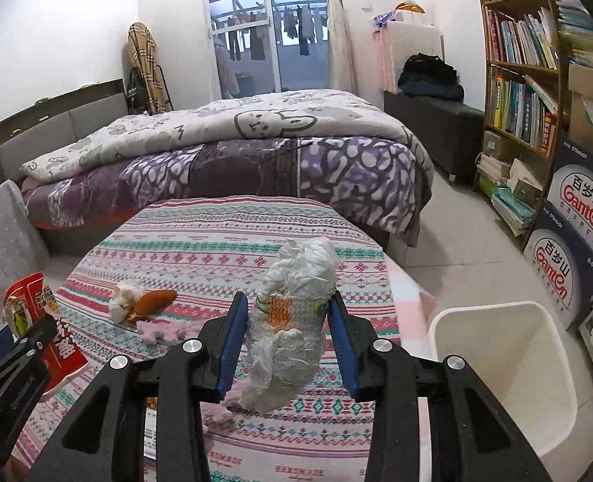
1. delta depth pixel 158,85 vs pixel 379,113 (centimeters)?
135 cm
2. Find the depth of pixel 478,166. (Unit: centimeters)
93 cm
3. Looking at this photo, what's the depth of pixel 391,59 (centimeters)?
146 cm
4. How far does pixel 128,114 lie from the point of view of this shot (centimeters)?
177 cm
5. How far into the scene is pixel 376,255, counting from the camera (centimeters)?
35 cm
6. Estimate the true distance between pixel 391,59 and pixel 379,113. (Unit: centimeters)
140 cm
